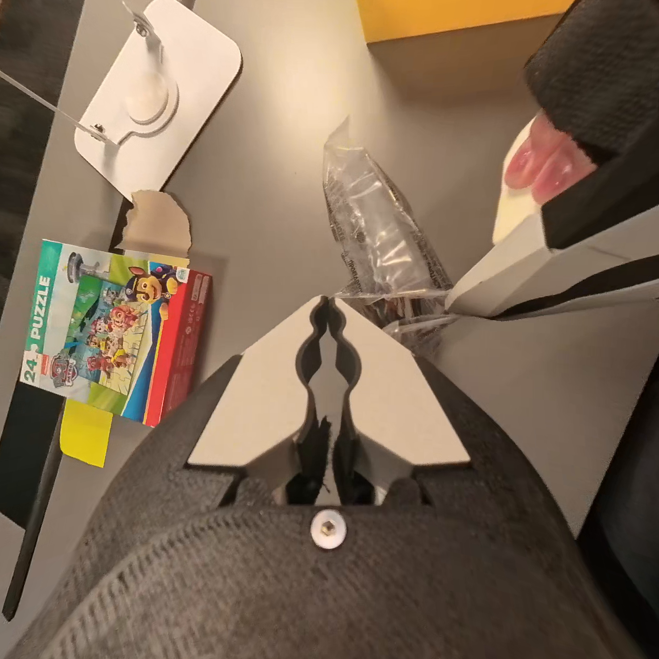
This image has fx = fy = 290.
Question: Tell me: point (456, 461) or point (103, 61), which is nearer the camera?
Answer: Point (456, 461)

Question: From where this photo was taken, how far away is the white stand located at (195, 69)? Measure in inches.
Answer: Around 14.0 in

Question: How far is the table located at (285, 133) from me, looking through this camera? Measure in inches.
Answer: Around 13.1 in

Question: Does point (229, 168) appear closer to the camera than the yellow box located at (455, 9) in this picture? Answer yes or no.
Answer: No

